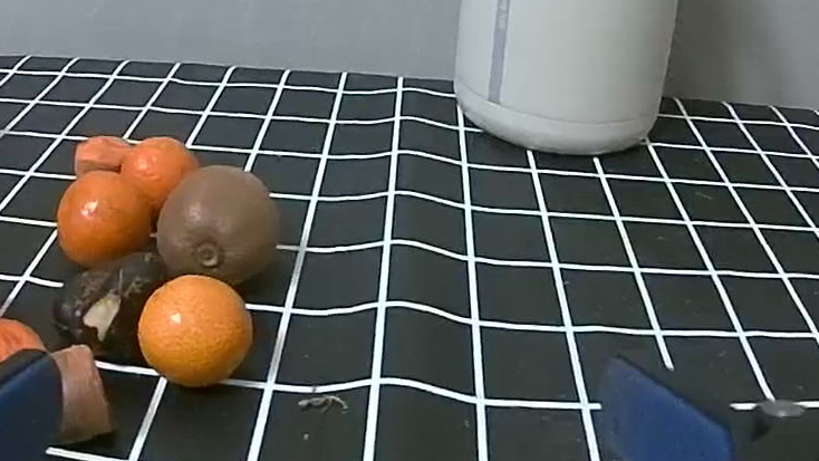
Q1. If the robot must leave behind whichever item appears nearer the bottom of the photo, which of the orange near x=195, y=334 or the kiwi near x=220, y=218 does it take?
A1. the kiwi

Q2. Assuming x increases rightward, does the kiwi have a smaller x-coordinate than the image's centre pixel?
A2. yes

Q3. Pushing the kiwi leftward: does that bring it nearer the image centre?
A3. no

